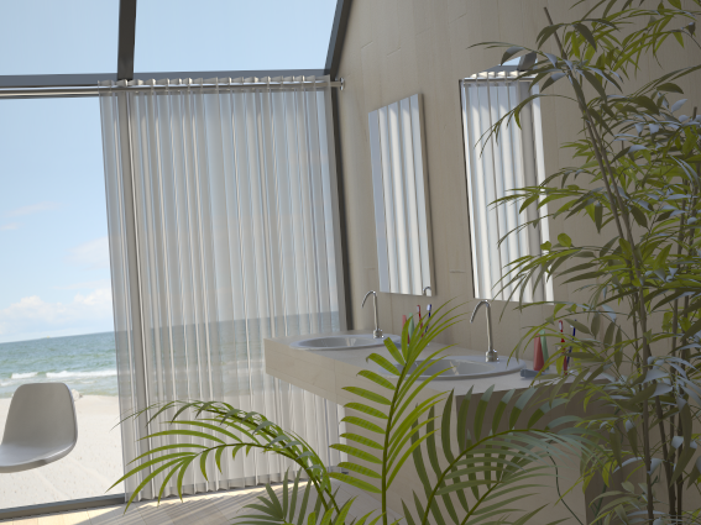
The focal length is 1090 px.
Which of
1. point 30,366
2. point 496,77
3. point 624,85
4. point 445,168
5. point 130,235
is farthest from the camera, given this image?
point 30,366

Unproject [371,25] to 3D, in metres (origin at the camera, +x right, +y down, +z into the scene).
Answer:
(0.10, -1.14, 5.22)

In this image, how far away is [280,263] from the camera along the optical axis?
558 centimetres

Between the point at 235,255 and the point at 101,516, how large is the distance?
1420 mm

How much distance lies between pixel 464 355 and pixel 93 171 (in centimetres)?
1198

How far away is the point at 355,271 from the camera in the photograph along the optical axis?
5727 mm

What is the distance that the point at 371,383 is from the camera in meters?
3.93

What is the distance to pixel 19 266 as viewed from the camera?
15150 mm

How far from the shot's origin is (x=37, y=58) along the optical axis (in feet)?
49.8

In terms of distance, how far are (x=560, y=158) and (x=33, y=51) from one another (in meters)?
12.9

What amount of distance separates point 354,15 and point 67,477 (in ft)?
37.6

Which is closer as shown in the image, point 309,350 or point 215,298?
point 309,350

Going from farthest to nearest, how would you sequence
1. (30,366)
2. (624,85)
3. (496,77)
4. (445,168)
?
(30,366), (445,168), (496,77), (624,85)

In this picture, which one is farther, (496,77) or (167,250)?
(167,250)

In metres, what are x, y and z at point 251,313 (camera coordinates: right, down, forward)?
(-0.51, 0.26, 5.58)

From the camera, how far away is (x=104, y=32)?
15368mm

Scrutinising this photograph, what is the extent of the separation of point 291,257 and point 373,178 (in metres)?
0.66

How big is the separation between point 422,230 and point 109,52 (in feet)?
38.2

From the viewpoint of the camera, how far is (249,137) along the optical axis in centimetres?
560

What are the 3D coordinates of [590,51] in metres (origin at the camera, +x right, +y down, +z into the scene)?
(0.51, -0.45, 2.32)

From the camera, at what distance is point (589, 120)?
6.71ft

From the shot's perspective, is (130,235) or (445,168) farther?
(130,235)

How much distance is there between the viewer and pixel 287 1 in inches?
615
